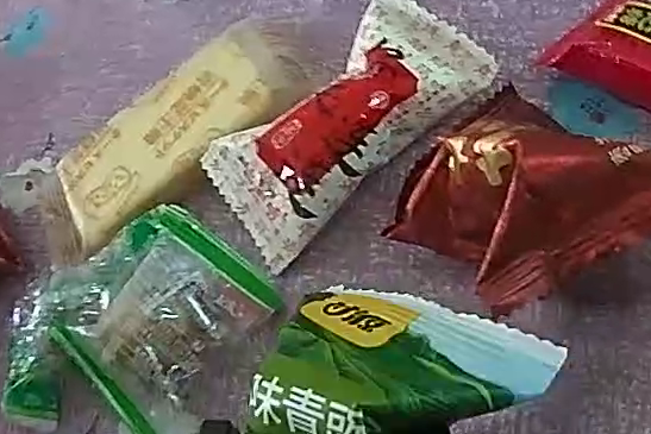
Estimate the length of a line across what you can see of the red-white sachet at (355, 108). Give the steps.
Actual size ≈ 7.2 cm
Endpoints: (233, 212), (453, 26)
Size in the image = √((453 - 233)² + (212 - 26)²) = 288 px
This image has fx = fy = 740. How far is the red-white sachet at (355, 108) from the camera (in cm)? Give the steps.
Distance from the camera = focal length × actual size / size in the image = 740 × 7.2 / 288 = 18.5 cm
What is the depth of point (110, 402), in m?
0.17
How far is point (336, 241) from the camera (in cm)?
17.8
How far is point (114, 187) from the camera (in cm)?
20.3
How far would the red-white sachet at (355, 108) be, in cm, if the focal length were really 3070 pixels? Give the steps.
Distance from the camera = focal length × actual size / size in the image = 3070 × 7.2 / 288 = 76.8 cm
